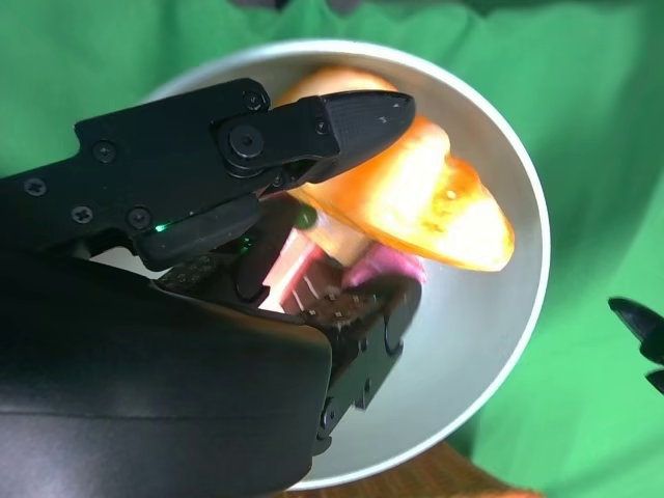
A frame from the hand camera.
Q: how far is the spot at pixel (570,254) from the bread at (415,196) in real life
[cm] Format: JSON
A: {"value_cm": 23.2}
Q: is the bread at (415,196) closer than 30 centimetres to the camera
Format: JSON
A: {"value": true}
Q: I need to know: is the spot at pixel (442,57) over 40 centimetres from the camera? Format: JSON
A: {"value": false}
